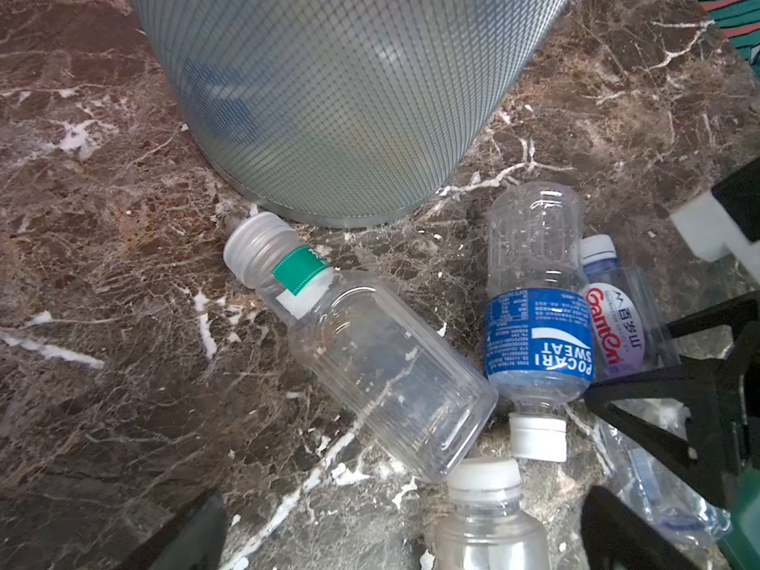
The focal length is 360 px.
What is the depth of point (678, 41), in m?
0.440
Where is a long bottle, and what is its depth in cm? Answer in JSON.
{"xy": [384, 362], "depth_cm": 17.9}
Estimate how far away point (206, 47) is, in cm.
15.0
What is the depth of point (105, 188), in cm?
23.0
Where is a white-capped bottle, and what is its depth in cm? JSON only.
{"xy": [492, 542], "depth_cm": 17.1}
